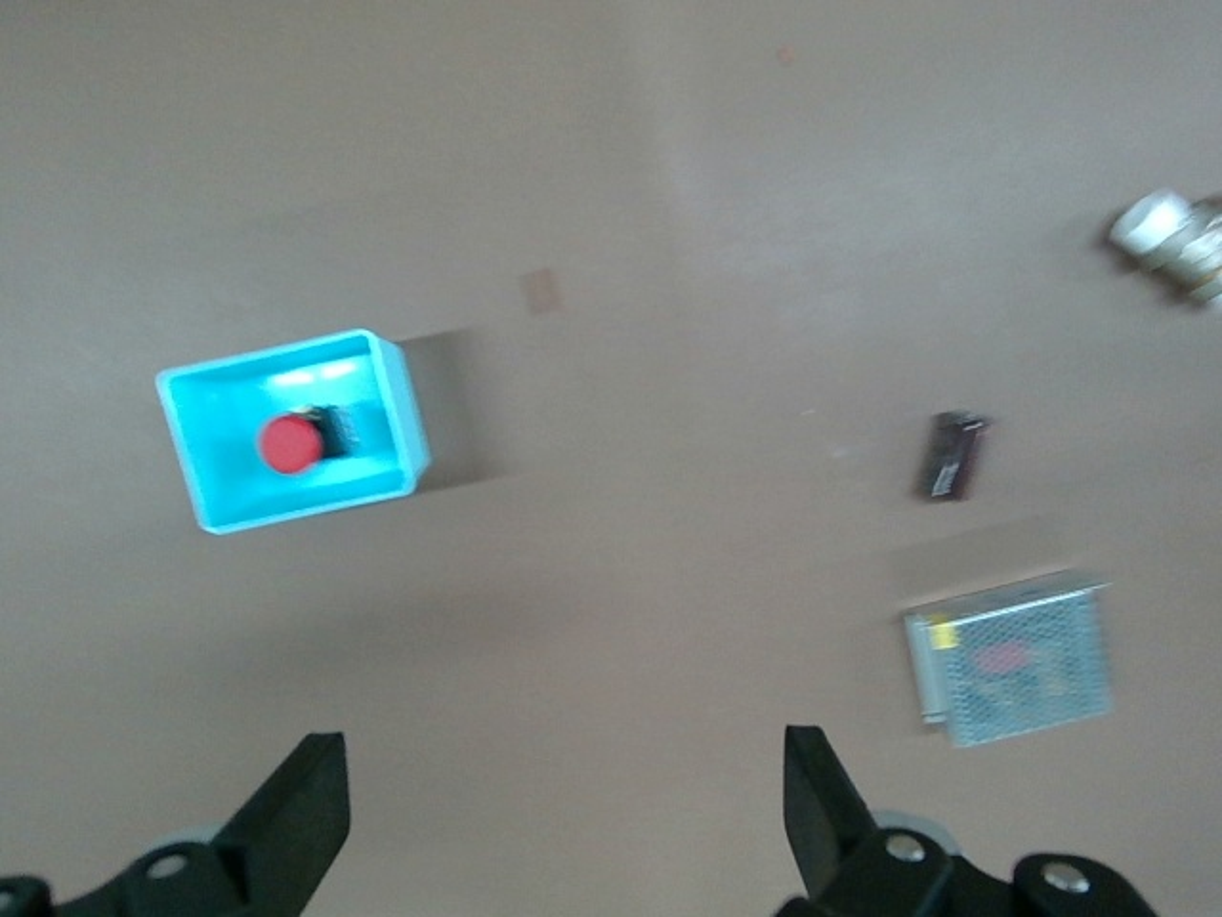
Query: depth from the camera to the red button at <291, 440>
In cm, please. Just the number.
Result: 46.7
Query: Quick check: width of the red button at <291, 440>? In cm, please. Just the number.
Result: 3.8
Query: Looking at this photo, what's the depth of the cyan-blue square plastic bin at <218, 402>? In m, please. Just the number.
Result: 0.517
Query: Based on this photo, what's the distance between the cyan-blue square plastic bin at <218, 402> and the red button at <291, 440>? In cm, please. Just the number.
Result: 9.3
